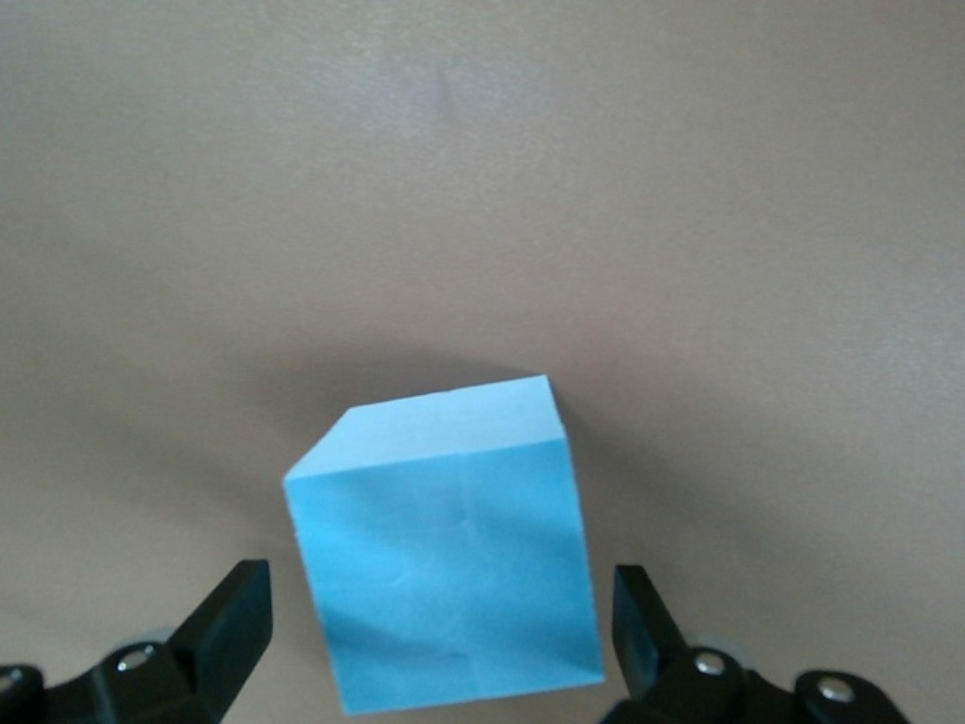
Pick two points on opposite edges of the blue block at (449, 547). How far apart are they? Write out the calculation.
True span ≈ 5.9 cm
Edge pixels: (306, 570), (581, 527)
Span in pixels = √((581 − 306)² + (570 − 527)²) = 278 px
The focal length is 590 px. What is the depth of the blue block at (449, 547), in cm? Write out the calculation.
Distance = focal length × true span / span in pixels = 590 × 5.9 / 278 = 12.5 cm
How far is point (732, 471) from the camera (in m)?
0.183
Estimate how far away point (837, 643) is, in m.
0.194
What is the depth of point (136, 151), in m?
0.165
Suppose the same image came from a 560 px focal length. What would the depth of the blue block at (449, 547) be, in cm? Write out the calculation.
Distance = focal length × true span / span in pixels = 560 × 5.9 / 278 = 11.9 cm
